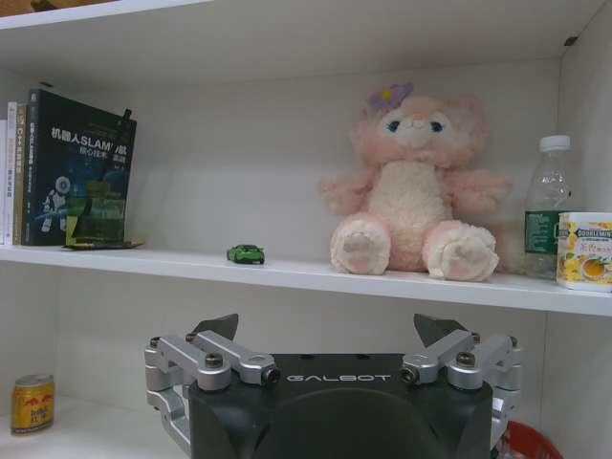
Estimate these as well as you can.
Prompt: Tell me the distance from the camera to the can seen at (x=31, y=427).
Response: 66.3 centimetres

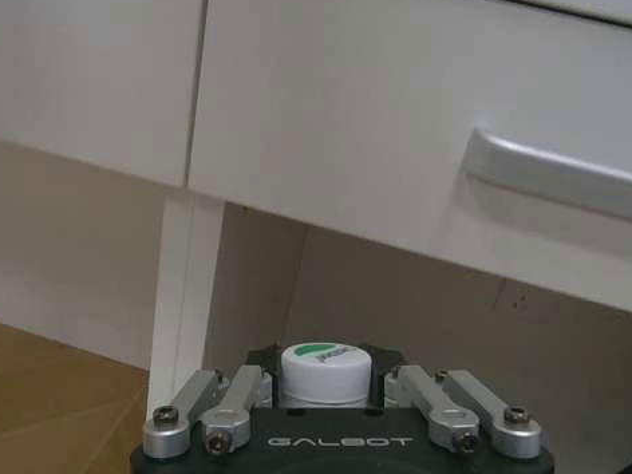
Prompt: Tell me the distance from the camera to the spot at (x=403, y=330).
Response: 83.6 centimetres

